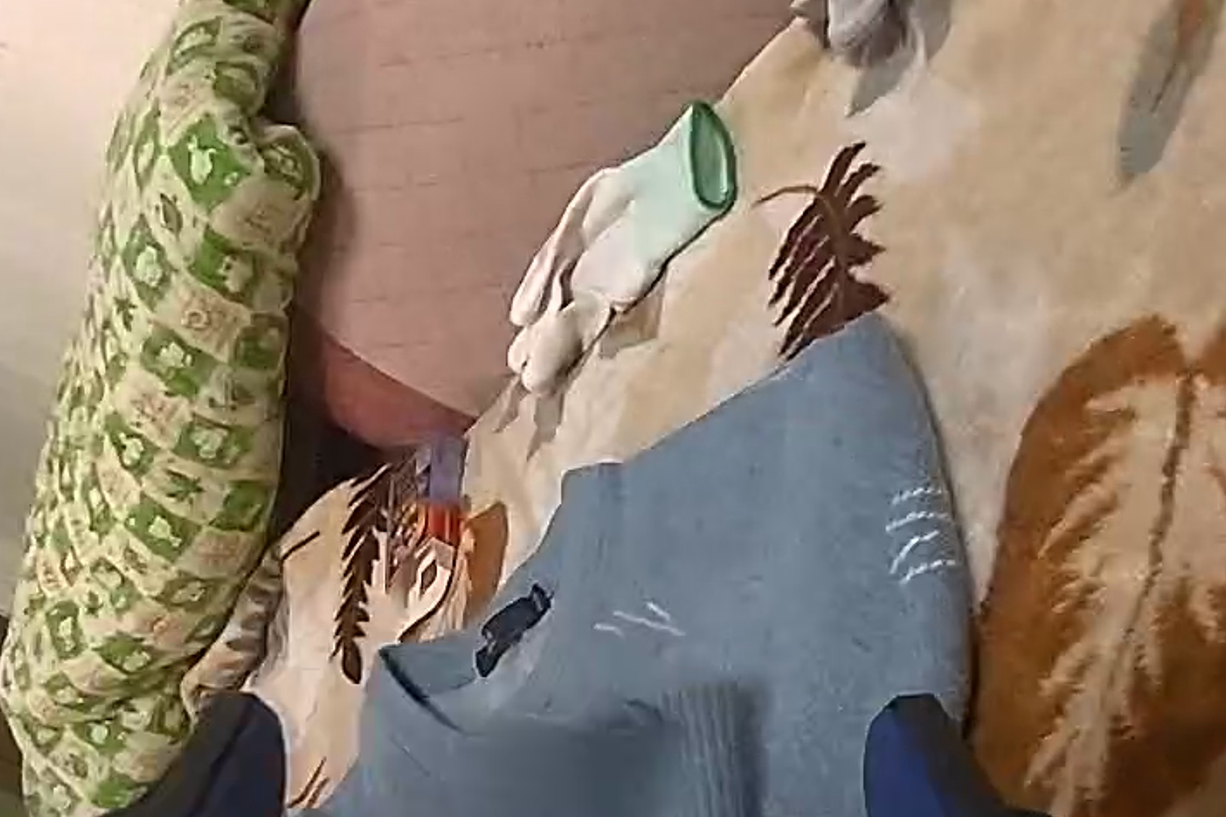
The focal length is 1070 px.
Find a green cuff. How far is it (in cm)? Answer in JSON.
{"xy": [686, 171], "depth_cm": 46.6}
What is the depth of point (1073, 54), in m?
0.29
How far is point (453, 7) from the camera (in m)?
0.51
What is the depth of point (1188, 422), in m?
0.21
